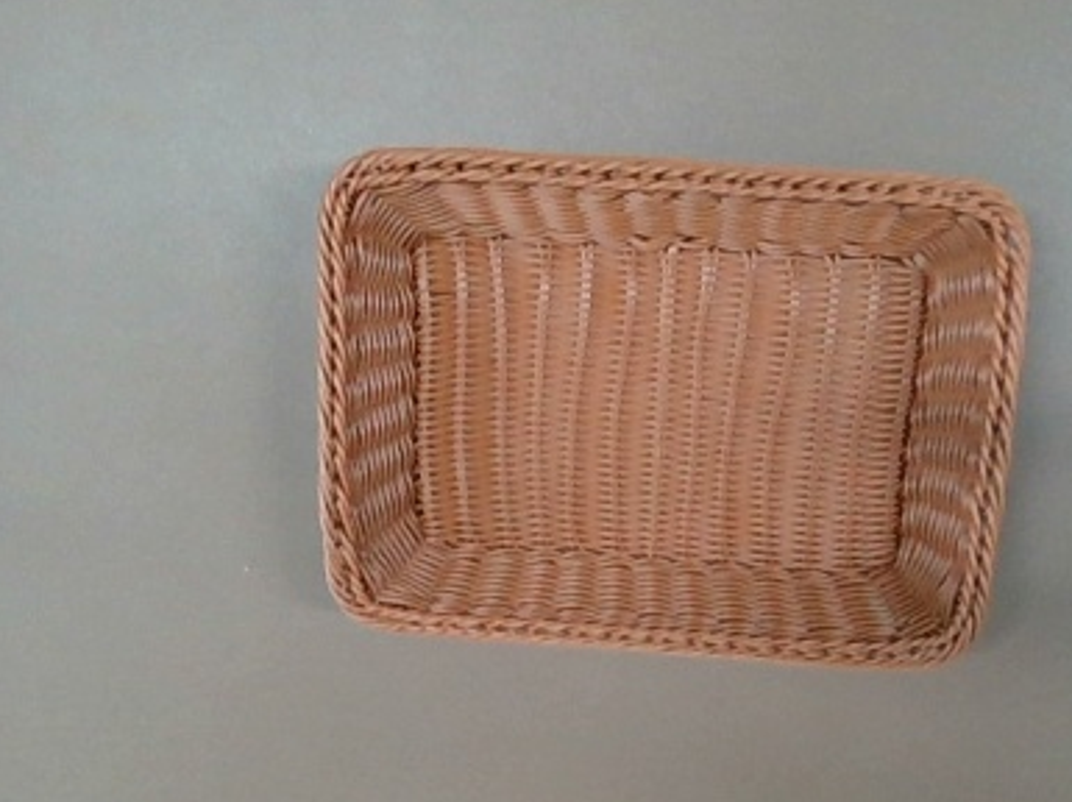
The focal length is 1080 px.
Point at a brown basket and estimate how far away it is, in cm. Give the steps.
Location: (661, 405)
Edges: (325, 386), (1009, 427)
Size in pixels = sqrt((1009 - 325)^2 + (427 - 386)^2) = 685 px
Real size: about 34.2 cm
Depth = focal length * real size / size in pixels = 1080 * 34.2 / 685 = 53.9 cm
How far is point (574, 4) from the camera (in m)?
0.558
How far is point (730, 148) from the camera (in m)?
0.570
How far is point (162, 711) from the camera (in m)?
0.661
